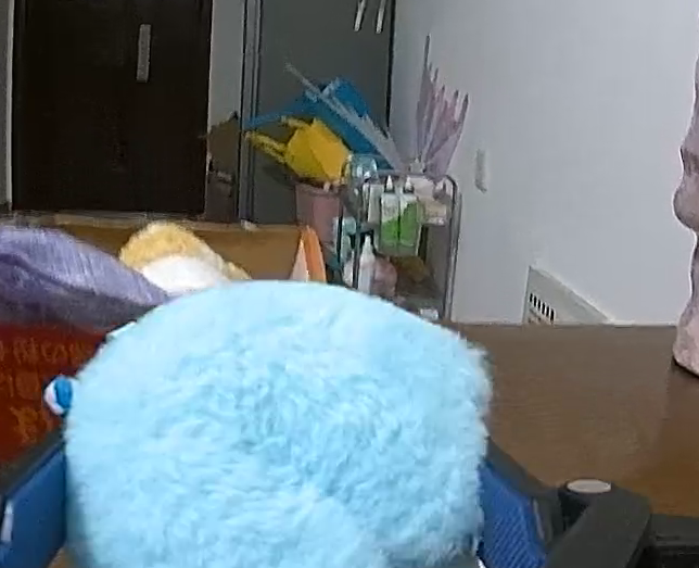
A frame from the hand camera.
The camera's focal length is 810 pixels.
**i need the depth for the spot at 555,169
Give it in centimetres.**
About 142 cm from the camera.

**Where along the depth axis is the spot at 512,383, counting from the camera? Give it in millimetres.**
About 474 mm from the camera.

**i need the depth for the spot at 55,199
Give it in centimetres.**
Roughly 463 cm.

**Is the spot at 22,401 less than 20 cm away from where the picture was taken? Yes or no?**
no

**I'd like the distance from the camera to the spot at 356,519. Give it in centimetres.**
Close to 12 cm.

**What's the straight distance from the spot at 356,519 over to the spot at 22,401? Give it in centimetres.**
roughly 23 cm

